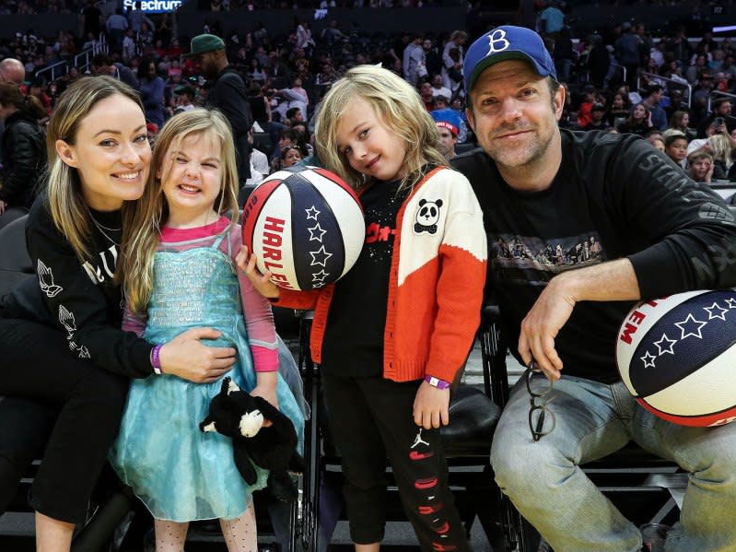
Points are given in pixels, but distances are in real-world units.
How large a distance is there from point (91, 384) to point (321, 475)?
2.36 feet

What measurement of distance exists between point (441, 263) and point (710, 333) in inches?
26.2

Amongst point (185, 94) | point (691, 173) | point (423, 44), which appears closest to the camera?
point (691, 173)

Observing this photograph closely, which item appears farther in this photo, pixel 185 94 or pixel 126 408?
pixel 185 94

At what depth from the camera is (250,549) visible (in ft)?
6.79

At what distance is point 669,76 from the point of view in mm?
14625

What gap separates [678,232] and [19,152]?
3.92 m

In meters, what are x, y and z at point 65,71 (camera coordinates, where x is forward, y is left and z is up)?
(15.78, 6.30, 4.26)

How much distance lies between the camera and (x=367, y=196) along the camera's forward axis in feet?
6.83

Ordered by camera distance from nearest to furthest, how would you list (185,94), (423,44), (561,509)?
(561,509), (185,94), (423,44)

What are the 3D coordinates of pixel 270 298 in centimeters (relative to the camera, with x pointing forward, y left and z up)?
(205, 26, -6)

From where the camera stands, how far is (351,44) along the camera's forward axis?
17.0 meters

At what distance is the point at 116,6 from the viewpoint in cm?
2011

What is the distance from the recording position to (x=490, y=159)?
2.24m

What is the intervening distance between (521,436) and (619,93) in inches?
425

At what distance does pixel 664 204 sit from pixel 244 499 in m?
1.34

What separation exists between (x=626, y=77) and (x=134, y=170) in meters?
14.3

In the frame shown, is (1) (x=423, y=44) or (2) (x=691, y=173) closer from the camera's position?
(2) (x=691, y=173)

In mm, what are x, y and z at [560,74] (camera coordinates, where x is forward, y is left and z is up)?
(13961, -3566, 3736)

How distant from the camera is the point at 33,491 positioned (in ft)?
6.39

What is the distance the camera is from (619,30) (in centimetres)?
1710

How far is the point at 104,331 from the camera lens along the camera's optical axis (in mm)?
2034

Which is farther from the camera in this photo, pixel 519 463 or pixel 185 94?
pixel 185 94
